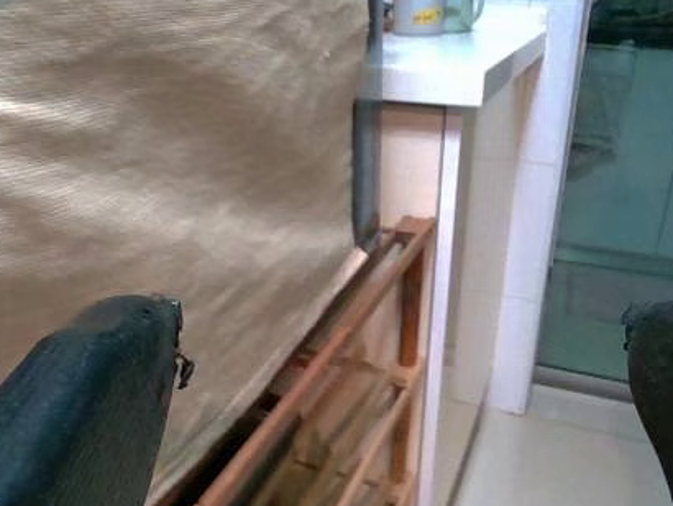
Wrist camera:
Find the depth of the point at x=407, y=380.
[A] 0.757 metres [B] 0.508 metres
[A]
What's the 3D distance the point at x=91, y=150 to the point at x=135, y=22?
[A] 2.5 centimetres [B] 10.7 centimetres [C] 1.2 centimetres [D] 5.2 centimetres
[D]
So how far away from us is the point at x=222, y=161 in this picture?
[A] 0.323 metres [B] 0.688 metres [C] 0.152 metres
[A]
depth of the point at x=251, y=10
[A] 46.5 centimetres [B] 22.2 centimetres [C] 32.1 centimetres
[C]
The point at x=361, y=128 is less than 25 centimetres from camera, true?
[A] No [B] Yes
[A]
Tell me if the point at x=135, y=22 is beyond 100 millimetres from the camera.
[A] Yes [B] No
[A]
